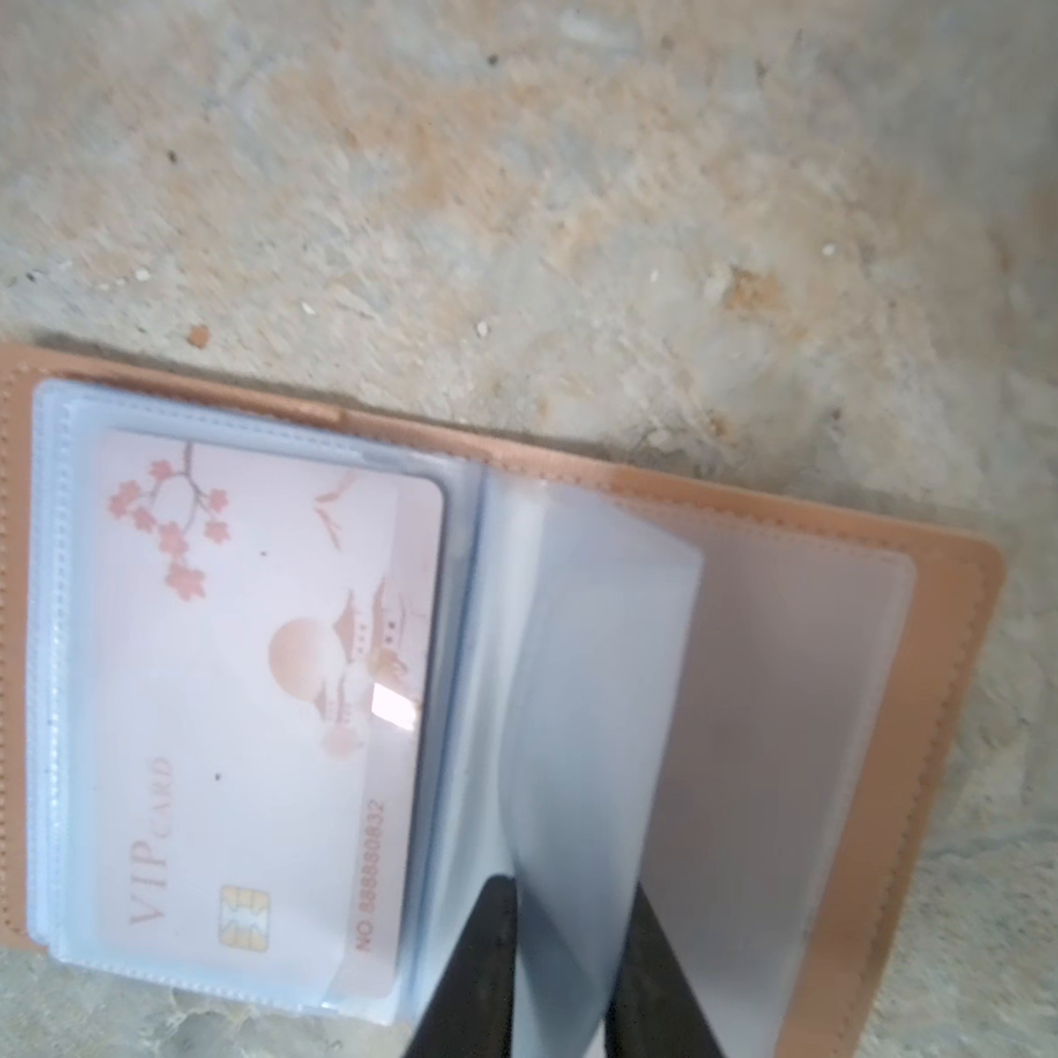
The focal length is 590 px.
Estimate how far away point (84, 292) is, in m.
0.097
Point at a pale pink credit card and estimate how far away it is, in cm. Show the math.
Location: (260, 578)
Edge pixels: (219, 972), (271, 455)
Apparent size = sqrt((271 - 219)^2 + (972 - 455)^2) = 520 px
Real size ≈ 8.7 cm
Depth = focal length * real size / apparent size = 590 * 8.7 / 520 = 9.9 cm
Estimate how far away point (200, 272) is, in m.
0.095
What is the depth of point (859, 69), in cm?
8.4
